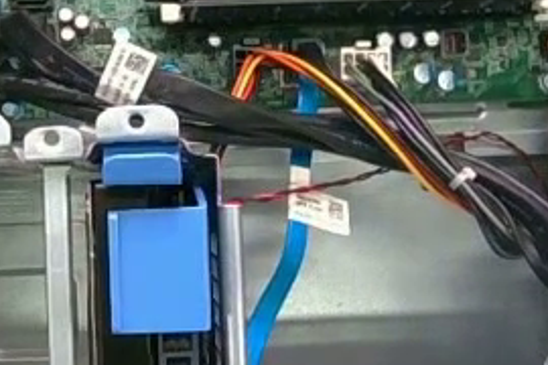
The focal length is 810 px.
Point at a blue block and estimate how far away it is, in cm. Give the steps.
Pixel: (159, 254)
Edges: (156, 209), (163, 333)
Size in pixels = √((163 - 156)² + (333 - 209)²) = 124 px
True size ≈ 2.6 cm
Distance = focal length × true size / size in pixels = 810 × 2.6 / 124 = 17.0 cm
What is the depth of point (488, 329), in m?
0.332
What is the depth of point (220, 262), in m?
0.183
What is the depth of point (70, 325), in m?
0.173
